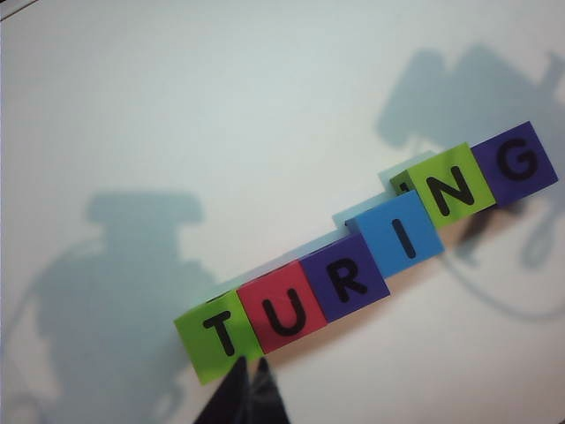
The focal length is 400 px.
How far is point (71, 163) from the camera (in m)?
0.351
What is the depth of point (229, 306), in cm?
29.2
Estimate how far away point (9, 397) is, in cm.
33.8
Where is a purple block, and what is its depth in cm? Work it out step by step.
Pixel: (515, 163)
Opposite edges: (500, 134), (529, 193)
Size in the image = sqrt((529 - 500)**2 + (193 - 134)**2) = 66 px
Real size ~ 4.8 cm
Depth = focal length * real size / size in the image = 400 * 4.8 / 66 = 29.1 cm
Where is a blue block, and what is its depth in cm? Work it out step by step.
Pixel: (397, 229)
Opposite edges: (380, 205), (409, 266)
Size in the image = sqrt((409 - 380)**2 + (266 - 205)**2) = 68 px
Real size ~ 4.9 cm
Depth = focal length * real size / size in the image = 400 * 4.9 / 68 = 28.8 cm
